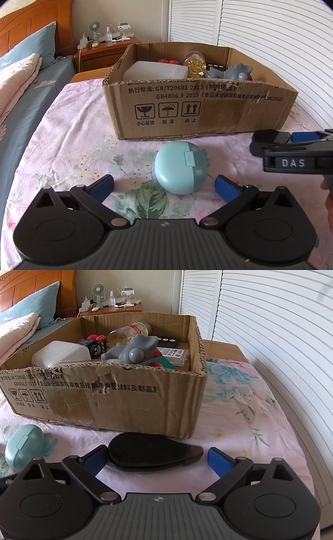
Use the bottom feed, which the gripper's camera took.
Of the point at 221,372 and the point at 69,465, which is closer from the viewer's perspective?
the point at 69,465

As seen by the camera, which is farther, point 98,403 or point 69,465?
point 98,403

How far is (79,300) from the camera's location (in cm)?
103.1

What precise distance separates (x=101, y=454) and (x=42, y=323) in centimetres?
116.0

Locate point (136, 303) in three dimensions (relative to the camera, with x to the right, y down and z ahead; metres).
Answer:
(-0.218, -0.775, 1.074)

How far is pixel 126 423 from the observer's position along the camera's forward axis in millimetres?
150

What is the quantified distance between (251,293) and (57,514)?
1.910 ft

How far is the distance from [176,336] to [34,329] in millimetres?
982

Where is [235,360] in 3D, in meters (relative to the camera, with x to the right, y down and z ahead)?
(0.143, -0.091, 0.315)

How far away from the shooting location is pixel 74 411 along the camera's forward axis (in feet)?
0.477

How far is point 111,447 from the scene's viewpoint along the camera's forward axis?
0.140 meters

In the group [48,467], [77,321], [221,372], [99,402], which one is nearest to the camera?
[48,467]

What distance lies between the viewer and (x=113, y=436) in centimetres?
16.1

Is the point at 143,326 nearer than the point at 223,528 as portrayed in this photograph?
No

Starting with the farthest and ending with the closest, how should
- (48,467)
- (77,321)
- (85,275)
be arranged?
(85,275)
(77,321)
(48,467)

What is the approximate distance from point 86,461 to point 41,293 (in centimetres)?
131.6

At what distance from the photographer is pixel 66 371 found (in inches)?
4.50

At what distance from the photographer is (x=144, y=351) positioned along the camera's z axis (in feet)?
0.556

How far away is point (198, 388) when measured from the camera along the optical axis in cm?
11.8

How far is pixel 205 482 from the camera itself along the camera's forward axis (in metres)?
0.131

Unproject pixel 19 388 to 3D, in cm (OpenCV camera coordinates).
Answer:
(-16.2, -2.1, 13.0)

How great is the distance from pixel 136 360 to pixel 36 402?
122mm

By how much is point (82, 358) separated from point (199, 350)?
15.2 cm
